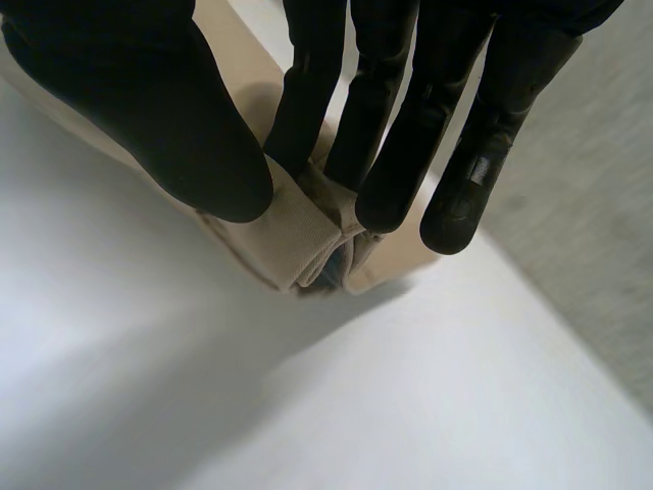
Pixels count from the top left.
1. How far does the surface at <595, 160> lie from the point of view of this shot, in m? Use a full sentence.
The surface at <595, 160> has a depth from the camera of 0.577 m.
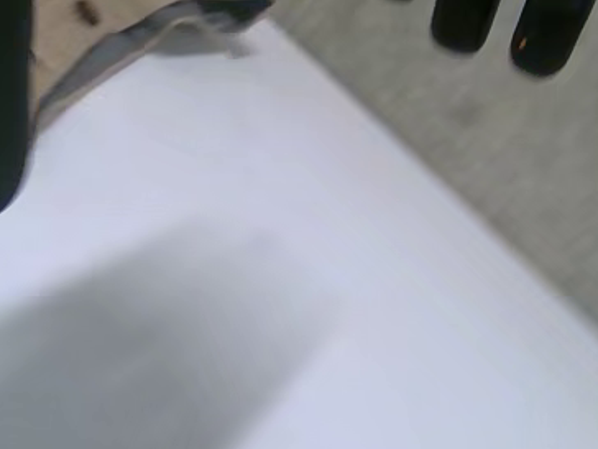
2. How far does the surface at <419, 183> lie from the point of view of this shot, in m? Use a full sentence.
The surface at <419, 183> has a depth from the camera of 0.632 m.
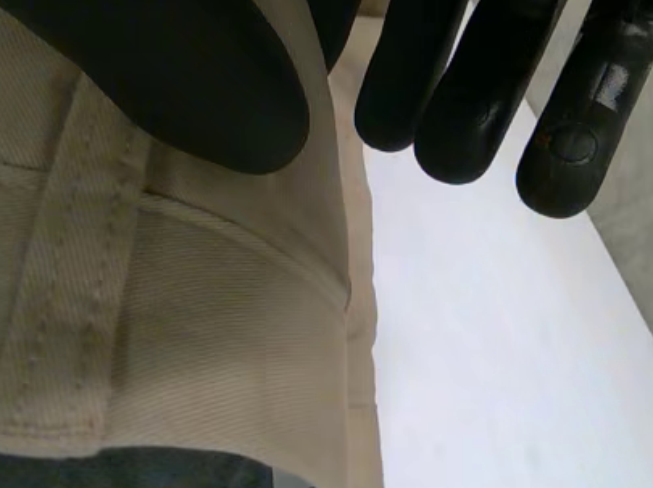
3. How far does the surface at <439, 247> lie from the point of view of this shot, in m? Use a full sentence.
The surface at <439, 247> has a depth from the camera of 0.447 m.
